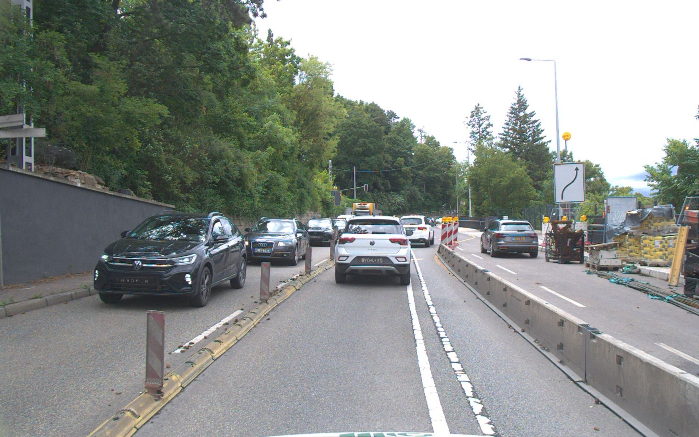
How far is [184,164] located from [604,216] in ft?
55.6

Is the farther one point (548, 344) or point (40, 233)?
point (40, 233)

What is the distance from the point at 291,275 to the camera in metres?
15.3

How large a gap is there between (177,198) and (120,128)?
490 centimetres

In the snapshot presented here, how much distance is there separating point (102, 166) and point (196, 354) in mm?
14619

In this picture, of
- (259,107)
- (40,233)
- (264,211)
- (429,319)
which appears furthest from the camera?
(259,107)

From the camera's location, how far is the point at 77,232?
1322 cm

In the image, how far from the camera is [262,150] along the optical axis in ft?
109

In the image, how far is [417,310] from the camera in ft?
33.0

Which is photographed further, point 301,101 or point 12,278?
point 301,101

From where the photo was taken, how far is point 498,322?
8.86 metres

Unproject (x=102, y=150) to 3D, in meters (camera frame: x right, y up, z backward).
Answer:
(-7.09, 1.73, -16.48)

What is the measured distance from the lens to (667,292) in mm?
12087

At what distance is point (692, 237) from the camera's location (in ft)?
45.7

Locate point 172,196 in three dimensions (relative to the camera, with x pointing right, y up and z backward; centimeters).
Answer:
(-678, 64, -2184)

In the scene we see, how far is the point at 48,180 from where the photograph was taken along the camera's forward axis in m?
12.1

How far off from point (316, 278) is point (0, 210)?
7210mm

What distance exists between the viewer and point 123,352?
6.54 metres

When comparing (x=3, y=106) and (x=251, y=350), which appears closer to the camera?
(x=251, y=350)

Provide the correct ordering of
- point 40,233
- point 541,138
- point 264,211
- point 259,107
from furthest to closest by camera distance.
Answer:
point 541,138
point 259,107
point 264,211
point 40,233

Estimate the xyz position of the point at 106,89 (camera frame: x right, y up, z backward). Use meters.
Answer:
(-6.98, 3.37, -16.51)

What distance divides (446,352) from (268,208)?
28.1 m

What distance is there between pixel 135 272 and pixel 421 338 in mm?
4796
